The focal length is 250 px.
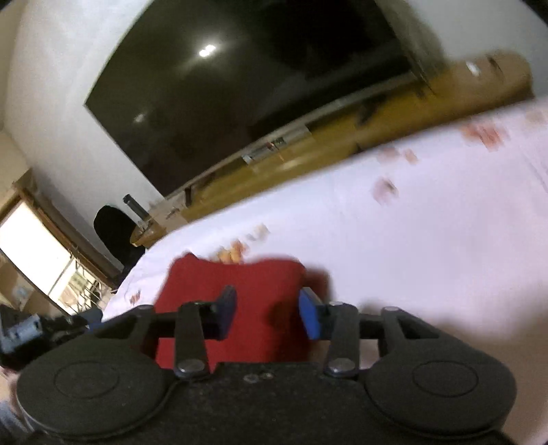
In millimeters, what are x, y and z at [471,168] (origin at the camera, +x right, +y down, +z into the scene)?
(224, -71, 209)

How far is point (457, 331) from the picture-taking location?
0.13 m

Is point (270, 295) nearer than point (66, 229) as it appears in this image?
Yes

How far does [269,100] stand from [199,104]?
25.6 cm

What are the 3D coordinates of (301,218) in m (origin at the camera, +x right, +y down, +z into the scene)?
(0.043, -0.019, 0.333)

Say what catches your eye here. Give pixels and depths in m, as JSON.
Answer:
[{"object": "sheet", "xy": [428, 240], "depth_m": 0.193}]

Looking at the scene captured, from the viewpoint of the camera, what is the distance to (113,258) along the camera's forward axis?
2.58 m

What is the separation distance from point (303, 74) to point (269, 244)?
0.58 meters

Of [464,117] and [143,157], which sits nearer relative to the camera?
[464,117]

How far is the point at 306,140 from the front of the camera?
78.8 centimetres

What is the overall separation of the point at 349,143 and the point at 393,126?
12.6 centimetres

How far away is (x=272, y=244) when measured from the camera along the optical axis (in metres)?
0.33

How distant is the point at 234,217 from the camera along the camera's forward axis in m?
0.45

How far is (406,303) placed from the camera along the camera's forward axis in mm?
169

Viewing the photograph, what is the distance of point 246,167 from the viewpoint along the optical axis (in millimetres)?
974

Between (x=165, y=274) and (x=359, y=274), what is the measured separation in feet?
1.20

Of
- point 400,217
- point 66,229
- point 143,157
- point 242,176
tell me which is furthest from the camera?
point 66,229

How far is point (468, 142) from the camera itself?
0.23 m
